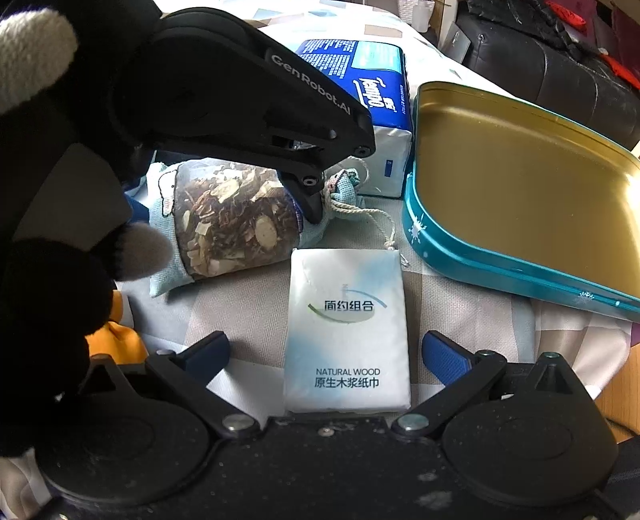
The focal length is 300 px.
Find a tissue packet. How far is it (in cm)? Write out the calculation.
Pixel: (346, 332)
Edge pixels: (287, 331), (407, 331)
Size in pixels = 407 - 287 = 120 px
Real size: about 4.7 cm
Distance = focal length * real size / size in pixels = 300 * 4.7 / 120 = 11.8 cm
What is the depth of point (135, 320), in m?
0.151
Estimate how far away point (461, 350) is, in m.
0.096
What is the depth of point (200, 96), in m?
0.069
